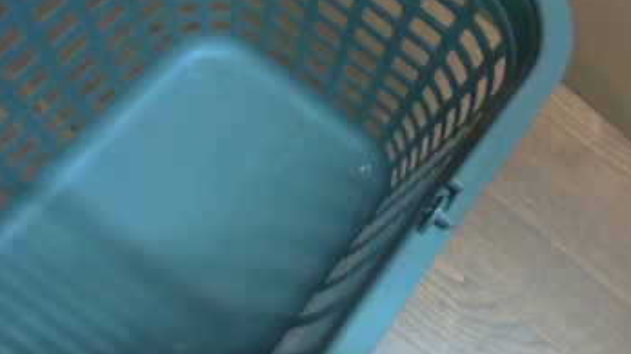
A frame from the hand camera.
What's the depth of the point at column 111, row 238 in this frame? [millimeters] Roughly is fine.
510
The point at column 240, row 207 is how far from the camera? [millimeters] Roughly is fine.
530
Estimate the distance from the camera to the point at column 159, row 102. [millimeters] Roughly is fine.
554
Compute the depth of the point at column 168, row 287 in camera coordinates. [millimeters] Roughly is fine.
501
